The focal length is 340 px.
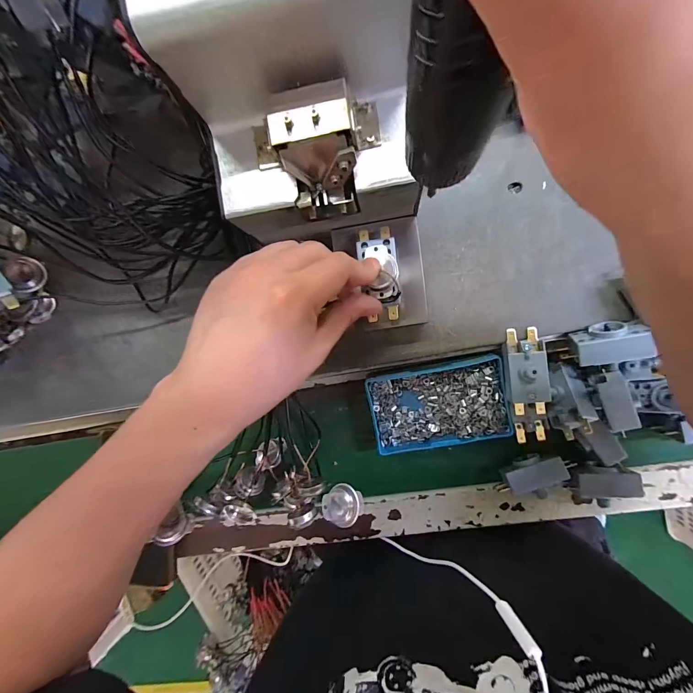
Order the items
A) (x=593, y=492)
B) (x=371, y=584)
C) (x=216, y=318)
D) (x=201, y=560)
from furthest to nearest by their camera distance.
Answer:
(x=201, y=560)
(x=371, y=584)
(x=593, y=492)
(x=216, y=318)

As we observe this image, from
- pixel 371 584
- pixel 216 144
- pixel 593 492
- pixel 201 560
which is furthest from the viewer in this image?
pixel 201 560

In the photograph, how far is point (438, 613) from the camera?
0.953 feet

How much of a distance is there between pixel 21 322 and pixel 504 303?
0.419m

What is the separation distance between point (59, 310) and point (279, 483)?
264 mm

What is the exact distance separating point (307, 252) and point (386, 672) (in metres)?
0.267

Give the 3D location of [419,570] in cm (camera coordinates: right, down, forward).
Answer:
(6.8, 20.7, 31.4)

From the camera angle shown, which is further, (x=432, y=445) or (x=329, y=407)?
(x=329, y=407)

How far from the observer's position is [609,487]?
27.3 centimetres

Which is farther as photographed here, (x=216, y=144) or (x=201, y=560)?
(x=201, y=560)

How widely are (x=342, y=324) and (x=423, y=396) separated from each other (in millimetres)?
131

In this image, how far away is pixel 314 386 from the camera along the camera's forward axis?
0.324m

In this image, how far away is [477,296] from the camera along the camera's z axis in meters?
0.273

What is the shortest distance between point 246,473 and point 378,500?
0.415ft

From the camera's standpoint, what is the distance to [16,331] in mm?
307

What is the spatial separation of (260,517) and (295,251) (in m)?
0.265

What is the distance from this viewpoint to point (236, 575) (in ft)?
2.872

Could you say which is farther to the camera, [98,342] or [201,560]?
[201,560]

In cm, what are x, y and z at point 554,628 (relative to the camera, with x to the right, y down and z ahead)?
(16.5, 22.4, 27.0)

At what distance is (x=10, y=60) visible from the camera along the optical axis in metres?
0.191

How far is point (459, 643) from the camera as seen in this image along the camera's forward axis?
27.5 centimetres

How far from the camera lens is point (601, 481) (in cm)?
27.4

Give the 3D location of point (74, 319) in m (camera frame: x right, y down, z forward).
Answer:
(-0.255, -0.025, 0.317)
